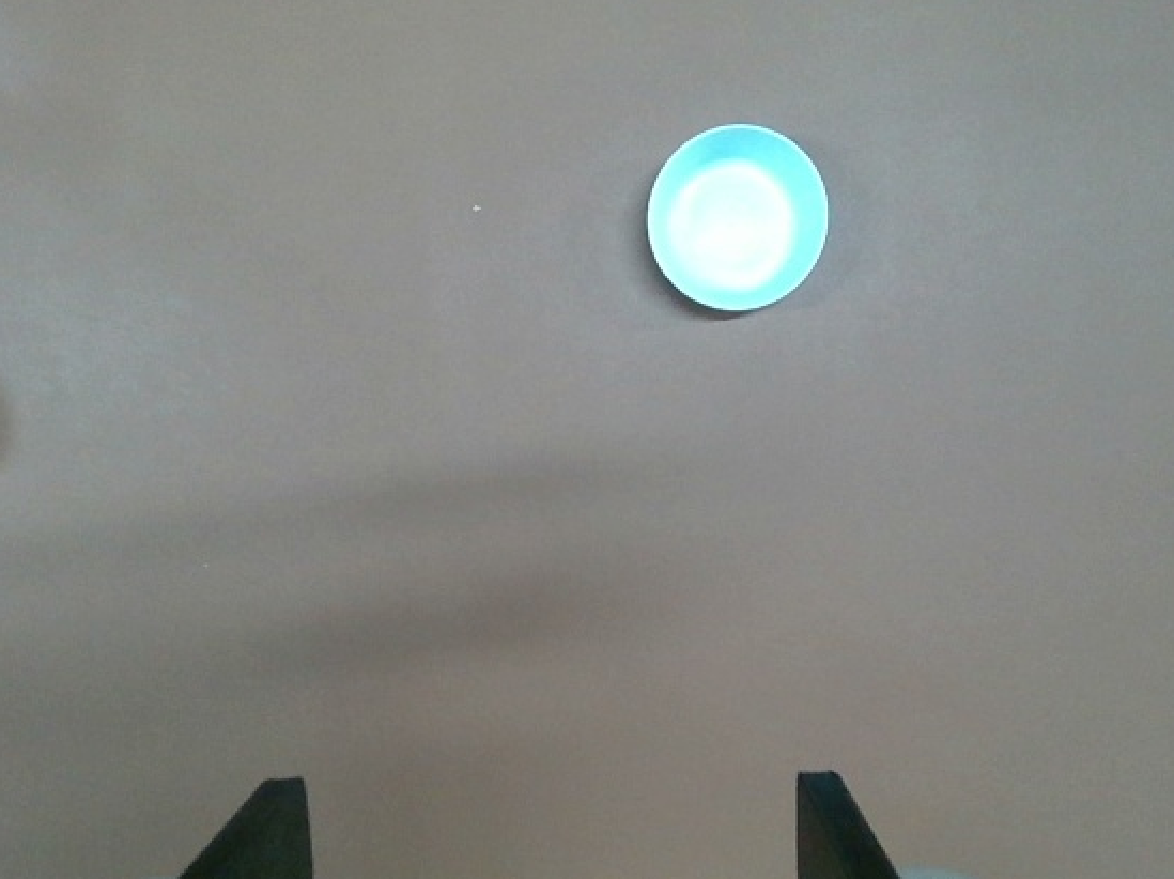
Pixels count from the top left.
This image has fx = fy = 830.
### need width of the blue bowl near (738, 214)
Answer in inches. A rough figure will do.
5

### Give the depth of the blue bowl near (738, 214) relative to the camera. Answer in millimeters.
585

